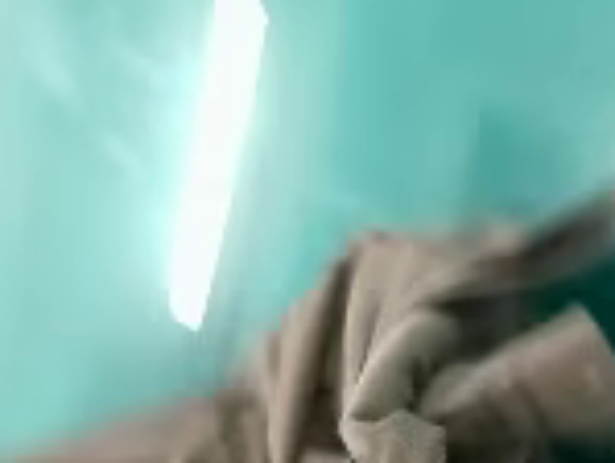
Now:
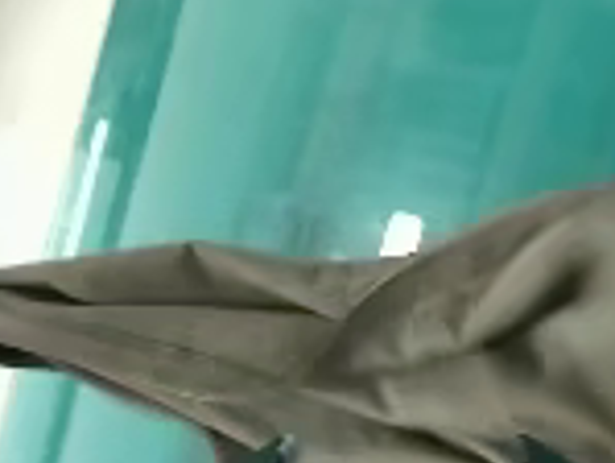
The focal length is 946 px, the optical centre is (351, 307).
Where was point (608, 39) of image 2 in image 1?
out of view
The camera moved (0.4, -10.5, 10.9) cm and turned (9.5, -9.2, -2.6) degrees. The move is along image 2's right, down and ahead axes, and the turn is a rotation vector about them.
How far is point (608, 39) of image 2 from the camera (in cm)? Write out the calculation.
Same point in image 1: out of view, so can't triangulate
Depth ≈ 40.0 cm
